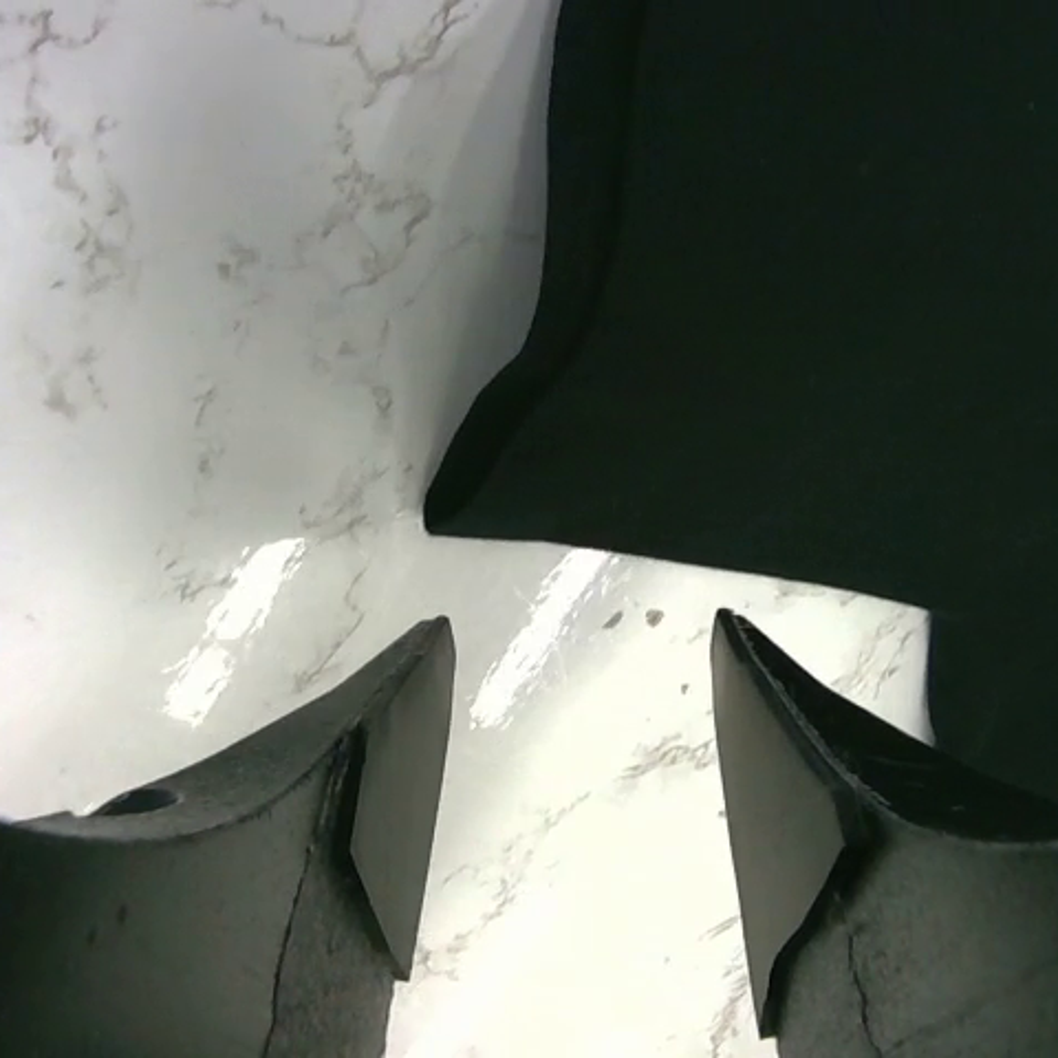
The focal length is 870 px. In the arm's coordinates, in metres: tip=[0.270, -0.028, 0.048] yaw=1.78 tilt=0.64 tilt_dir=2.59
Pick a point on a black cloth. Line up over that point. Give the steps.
Black cloth: at (911, 281)
Where the gripper would land: (489, 549)
Offset right in the image: about 0.104 m
Offset up in the image: about 0.050 m
Image right, in the arm's axes = (cos(yaw), sin(yaw)) = (cos(1.78), sin(1.78)) = (-0.208, 0.978)
Image up, in the arm's axes = (-sin(yaw), cos(yaw)) = (-0.978, -0.208)
Move = offset right * image right + offset up * image up = 0.104 * (-0.208, 0.978) + 0.050 * (-0.978, -0.208) = (-0.071, 0.091) m
Goal = tip + move = (0.270, -0.028) + (-0.071, 0.091) = (0.199, 0.063) m
Length of the move = sqrt((-0.071)^2 + 0.091^2) = 0.115 m
Already lined up (within 0.02 m)? 0.115 >= 0.02, so no
